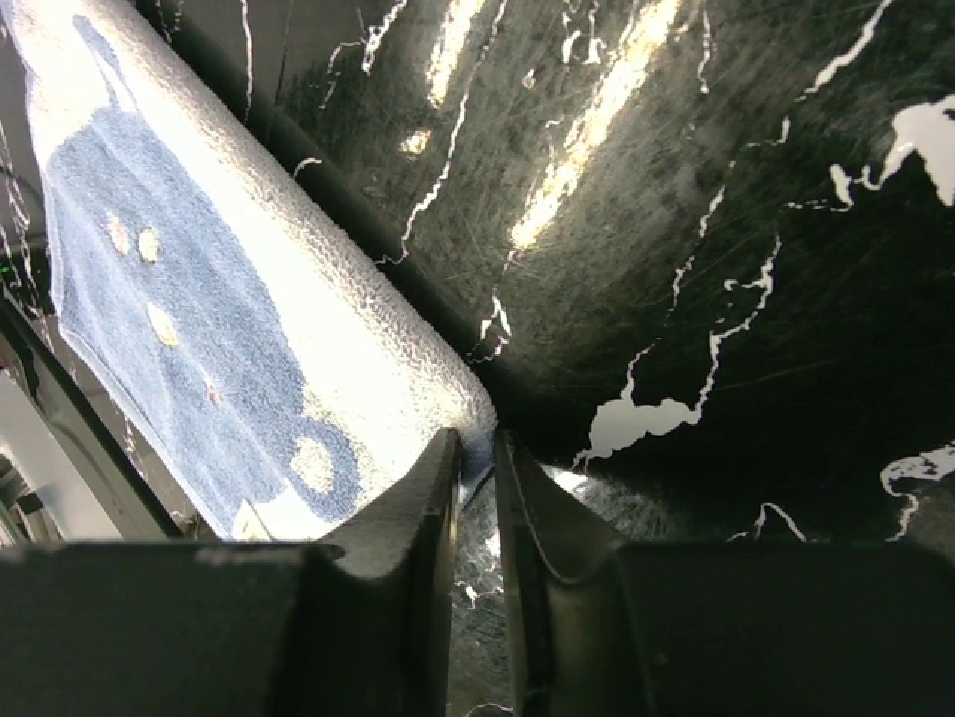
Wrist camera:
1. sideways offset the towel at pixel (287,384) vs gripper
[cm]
6 centimetres left
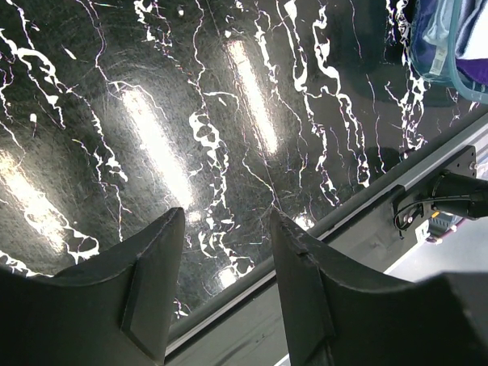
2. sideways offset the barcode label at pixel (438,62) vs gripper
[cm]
26 centimetres right
